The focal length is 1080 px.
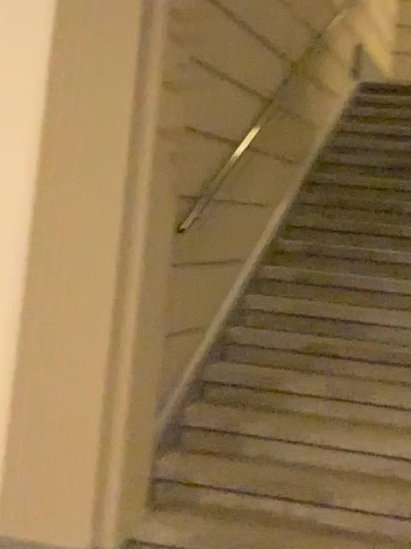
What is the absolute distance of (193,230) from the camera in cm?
472

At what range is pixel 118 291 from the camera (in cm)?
407

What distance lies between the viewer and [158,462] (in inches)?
188

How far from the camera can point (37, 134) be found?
4233 millimetres

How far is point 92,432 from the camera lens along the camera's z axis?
411 centimetres

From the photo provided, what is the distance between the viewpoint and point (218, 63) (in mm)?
4581

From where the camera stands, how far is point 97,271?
4.08 metres
